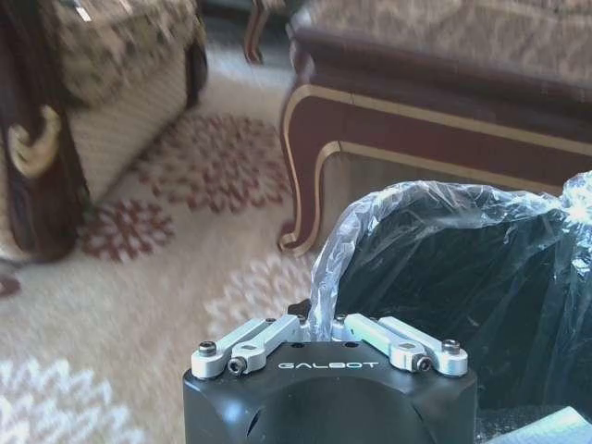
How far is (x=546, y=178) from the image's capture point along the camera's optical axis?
0.671 meters

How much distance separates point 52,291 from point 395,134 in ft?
2.370

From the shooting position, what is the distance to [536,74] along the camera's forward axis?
0.545 meters

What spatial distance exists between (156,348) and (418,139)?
60.6 centimetres

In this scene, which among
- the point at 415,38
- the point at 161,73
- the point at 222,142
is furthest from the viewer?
the point at 222,142

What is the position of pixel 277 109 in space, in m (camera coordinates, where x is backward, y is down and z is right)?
(-1.490, -0.482, -0.078)

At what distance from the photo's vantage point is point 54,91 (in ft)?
2.031

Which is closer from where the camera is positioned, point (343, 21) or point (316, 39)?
point (316, 39)

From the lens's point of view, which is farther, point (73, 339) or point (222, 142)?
point (222, 142)

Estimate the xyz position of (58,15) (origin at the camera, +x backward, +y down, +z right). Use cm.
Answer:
(-60.2, -35.4, -39.7)

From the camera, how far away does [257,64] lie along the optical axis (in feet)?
6.115

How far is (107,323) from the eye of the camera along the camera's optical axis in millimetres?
679

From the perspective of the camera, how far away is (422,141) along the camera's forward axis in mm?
655

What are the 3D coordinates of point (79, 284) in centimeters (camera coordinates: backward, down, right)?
(-73.2, 11.6, -44.1)

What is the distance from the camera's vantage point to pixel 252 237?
0.913 meters

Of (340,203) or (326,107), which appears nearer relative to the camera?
(326,107)

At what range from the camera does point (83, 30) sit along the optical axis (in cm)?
63.1

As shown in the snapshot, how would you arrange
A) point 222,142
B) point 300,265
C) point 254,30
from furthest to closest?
point 254,30 > point 222,142 > point 300,265

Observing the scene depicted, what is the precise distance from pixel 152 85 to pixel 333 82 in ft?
2.018

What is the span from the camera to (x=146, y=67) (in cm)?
82.9

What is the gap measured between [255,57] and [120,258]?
4.597 ft

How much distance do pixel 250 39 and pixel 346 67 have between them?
1399 millimetres

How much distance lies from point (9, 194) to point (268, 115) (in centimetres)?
99.4
